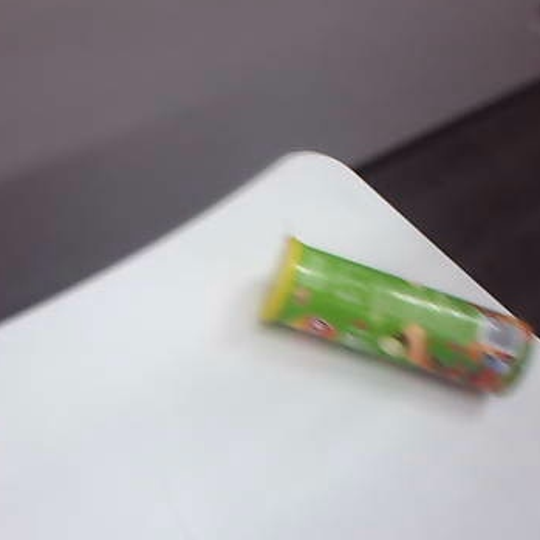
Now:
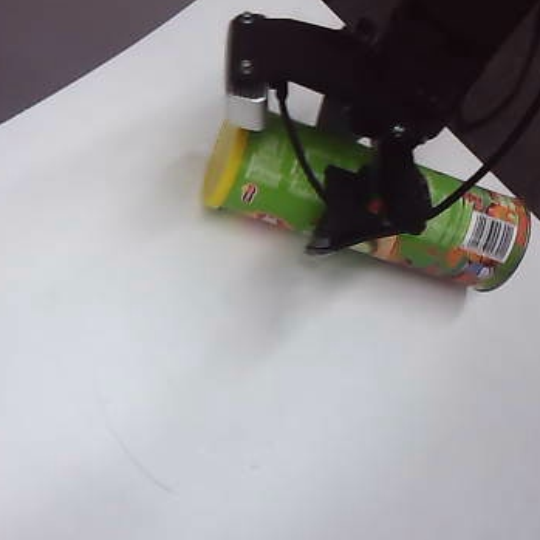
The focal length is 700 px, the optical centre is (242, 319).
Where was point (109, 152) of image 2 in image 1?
[191, 278]
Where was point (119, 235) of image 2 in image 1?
[197, 341]
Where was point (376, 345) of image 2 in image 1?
[406, 439]
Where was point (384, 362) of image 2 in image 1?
[412, 454]
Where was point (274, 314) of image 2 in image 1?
[319, 409]
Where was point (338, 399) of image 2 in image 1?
[371, 482]
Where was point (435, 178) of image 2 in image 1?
[451, 302]
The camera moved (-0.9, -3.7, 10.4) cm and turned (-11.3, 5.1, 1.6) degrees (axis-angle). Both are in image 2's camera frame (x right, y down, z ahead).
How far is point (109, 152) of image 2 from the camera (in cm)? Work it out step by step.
In image 1: (191, 278)
Lens distortion: small
With the camera's turn undone = (191, 278) rotated by (11.3, -5.1, -1.6) degrees = (122, 137)
Disparity in y = 137 − 152 = -15 px
Pixels from centre = 137 − 319 = -182 px
Depth = (focal length × move down − pixels from centre × move ahead) / disparity = (700 × (-3.7) − (-182) × 10.4) / (-15) = (-2590 − (-1892.8)) / (-15) = -697.2 / (-15) = 46.5 cm
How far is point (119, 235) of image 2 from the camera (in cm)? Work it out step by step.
In image 1: (197, 341)
Lens distortion: small
With the camera's turn undone = (197, 341) rotated by (11.3, -5.1, -1.6) degrees = (131, 203)
Disparity in y = 203 − 235 = -32 px
Pixels from centre = 203 − 319 = -116 px
Depth = (focal length × move down − pixels from centre × move ahead) / disparity = (700 × (-3.7) − (-116) × 10.4) / (-32) = (-2590 − (-1206.4)) / (-32) = -1383.6 / (-32) = 43.2 cm
